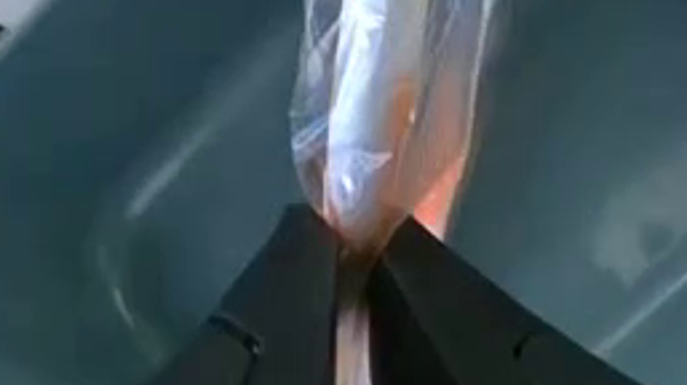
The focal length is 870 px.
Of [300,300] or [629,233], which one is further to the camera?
[629,233]

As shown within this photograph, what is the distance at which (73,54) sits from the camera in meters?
0.174

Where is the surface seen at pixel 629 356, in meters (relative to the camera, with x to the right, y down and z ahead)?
(0.066, 0.037, 0.210)

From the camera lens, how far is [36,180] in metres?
0.196

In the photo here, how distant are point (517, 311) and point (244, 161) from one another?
155 millimetres

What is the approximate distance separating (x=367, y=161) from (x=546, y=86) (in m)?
0.132

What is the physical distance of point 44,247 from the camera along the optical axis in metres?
0.208

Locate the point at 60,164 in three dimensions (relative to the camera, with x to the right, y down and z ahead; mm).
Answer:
(-67, -7, 200)

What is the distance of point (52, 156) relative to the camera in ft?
0.639

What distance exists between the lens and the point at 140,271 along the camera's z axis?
0.229 m

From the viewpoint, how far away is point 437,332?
0.075 m

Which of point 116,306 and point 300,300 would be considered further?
point 116,306

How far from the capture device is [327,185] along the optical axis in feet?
0.326

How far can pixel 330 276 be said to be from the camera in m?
0.086

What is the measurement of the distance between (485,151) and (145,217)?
0.296 ft

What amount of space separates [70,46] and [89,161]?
4.3 centimetres

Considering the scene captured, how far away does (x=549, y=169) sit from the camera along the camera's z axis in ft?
0.714

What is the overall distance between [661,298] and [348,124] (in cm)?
14.0

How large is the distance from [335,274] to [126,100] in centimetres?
12.9

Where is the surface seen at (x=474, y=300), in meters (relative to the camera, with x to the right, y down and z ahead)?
(0.012, 0.010, 0.081)
